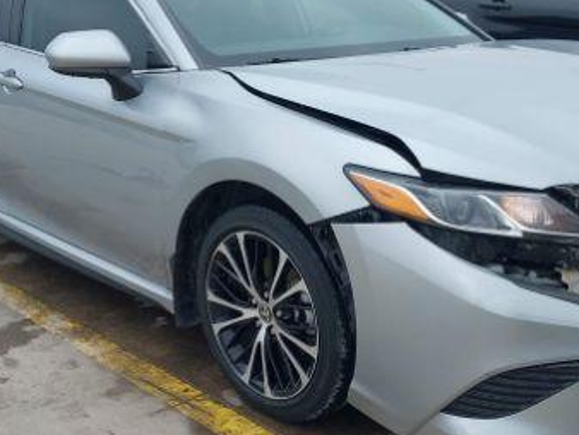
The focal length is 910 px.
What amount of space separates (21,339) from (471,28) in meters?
2.31

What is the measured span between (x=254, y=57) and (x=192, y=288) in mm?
843

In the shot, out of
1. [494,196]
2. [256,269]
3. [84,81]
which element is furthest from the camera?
[84,81]

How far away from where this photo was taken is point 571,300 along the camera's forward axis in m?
2.33

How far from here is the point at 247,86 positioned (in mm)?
2921

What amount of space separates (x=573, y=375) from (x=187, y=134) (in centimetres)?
143

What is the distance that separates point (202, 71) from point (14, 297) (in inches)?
64.9

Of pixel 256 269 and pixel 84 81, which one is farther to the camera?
pixel 84 81

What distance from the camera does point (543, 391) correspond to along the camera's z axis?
2.36 m

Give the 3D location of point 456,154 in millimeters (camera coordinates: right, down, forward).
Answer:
(450, -168, 2436)

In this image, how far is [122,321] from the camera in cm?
384

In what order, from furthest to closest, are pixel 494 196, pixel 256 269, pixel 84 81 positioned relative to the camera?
pixel 84 81, pixel 256 269, pixel 494 196

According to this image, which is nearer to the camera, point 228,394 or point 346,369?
point 346,369

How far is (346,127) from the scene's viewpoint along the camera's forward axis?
2.63 meters

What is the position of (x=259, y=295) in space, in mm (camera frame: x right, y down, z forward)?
(-96, 250, 2911)

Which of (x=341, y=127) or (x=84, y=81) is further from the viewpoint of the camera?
(x=84, y=81)

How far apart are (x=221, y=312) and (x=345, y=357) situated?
620 millimetres

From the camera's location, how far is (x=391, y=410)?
2.54m

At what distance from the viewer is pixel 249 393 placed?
303 cm

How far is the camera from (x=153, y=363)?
344 cm

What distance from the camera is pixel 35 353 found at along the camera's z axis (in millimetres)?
3548

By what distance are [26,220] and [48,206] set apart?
29 cm

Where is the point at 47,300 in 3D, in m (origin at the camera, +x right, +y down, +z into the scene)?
(-1.08, 0.37, 4.06)
